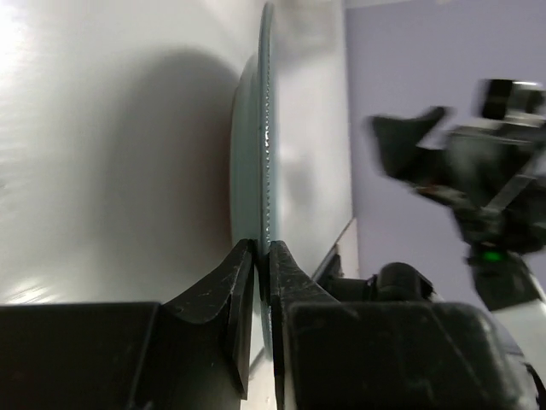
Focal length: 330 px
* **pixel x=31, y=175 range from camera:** 0.125m.
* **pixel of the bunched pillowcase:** Not found.
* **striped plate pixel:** Can't see any striped plate.
